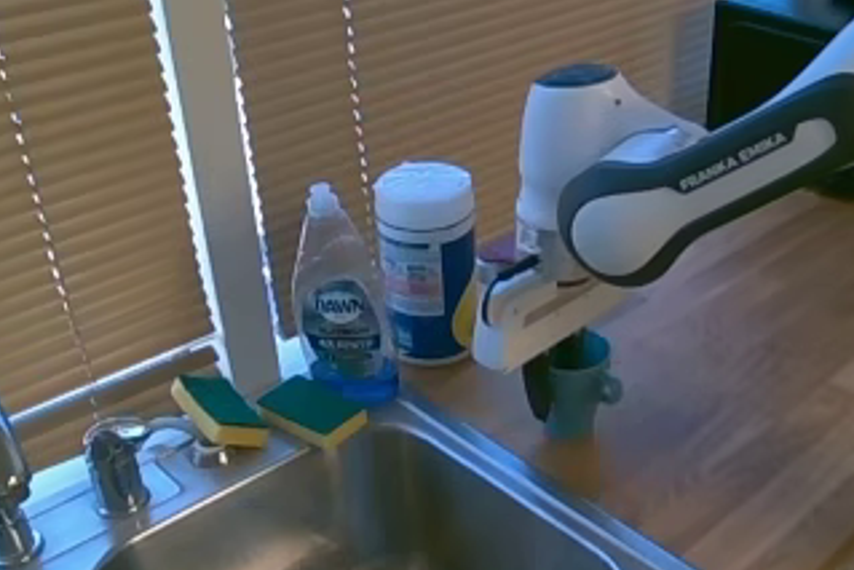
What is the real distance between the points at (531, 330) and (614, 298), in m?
0.126
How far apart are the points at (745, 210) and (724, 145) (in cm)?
4.9
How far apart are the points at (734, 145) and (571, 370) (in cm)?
36.7
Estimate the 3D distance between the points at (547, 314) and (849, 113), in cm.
34.7
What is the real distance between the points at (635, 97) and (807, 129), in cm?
18.9
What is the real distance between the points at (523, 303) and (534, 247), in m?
0.051
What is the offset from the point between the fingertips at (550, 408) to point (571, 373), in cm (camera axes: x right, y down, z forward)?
2.1, -3.6, -1.6
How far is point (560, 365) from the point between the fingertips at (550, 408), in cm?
4.7
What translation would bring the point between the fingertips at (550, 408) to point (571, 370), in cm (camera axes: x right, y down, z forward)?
2.0, -3.9, -1.8
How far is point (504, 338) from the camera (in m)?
0.929
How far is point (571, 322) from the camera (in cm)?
100.2
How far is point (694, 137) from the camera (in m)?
0.871
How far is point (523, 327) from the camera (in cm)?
94.5
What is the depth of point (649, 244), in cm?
79.1
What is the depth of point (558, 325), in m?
0.986
